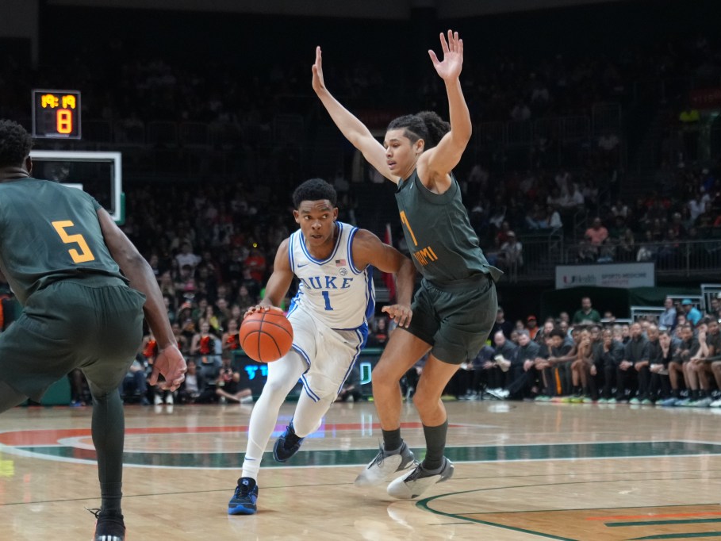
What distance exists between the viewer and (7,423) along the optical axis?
502 inches

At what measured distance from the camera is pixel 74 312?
3.98 metres

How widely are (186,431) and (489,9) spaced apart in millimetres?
21175

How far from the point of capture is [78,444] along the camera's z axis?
968cm

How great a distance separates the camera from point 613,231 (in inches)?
915

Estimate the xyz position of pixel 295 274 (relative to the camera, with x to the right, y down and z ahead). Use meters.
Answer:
(-0.38, 0.02, 6.38)

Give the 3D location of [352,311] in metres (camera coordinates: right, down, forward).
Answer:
(-0.05, 0.24, 6.45)

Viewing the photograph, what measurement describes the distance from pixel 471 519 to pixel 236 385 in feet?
40.8

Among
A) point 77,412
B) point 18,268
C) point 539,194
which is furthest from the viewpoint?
point 539,194

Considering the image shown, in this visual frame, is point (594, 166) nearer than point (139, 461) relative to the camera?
No

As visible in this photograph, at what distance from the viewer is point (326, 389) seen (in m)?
6.36

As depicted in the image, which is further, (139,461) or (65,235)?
(139,461)

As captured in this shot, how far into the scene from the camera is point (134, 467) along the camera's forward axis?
7.65 metres

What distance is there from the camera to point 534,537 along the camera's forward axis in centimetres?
473

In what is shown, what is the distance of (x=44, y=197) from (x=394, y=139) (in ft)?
8.14

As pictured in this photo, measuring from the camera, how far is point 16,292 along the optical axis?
4.12 m

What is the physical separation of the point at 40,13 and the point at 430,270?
2389 centimetres

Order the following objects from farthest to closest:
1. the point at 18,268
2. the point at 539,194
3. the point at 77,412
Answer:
the point at 539,194 > the point at 77,412 > the point at 18,268

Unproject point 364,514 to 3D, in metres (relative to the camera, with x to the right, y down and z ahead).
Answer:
(0.02, 1.23, 5.55)

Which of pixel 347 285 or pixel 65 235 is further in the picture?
pixel 347 285

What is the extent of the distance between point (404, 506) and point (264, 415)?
0.89m

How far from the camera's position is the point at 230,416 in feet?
45.9

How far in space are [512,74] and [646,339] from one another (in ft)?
46.1
